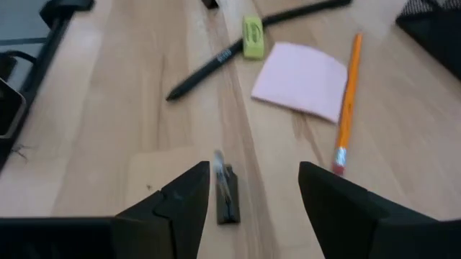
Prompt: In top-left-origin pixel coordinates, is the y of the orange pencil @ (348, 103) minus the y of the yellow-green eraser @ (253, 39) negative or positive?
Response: positive

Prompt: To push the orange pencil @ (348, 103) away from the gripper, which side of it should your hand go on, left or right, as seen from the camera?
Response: left

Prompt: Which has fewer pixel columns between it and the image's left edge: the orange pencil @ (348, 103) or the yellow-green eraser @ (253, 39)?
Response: the yellow-green eraser

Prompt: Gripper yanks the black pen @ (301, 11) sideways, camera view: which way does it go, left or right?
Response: left

